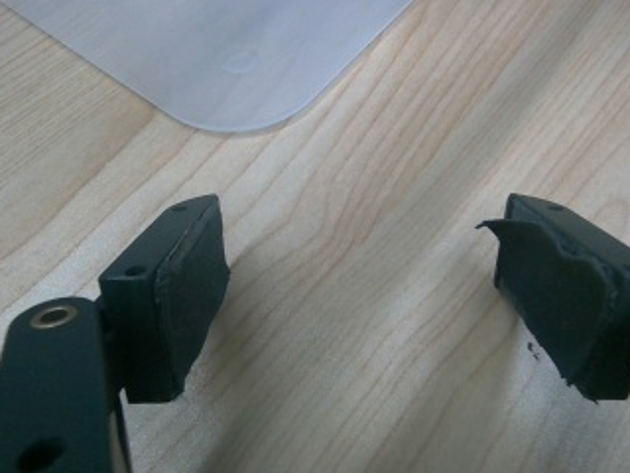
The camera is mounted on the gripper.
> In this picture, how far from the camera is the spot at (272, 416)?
About 93 mm
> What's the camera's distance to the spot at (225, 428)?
About 92 mm
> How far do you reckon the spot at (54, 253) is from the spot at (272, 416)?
About 70 mm
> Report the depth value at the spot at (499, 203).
About 113 mm
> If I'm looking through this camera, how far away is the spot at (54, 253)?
About 111 mm
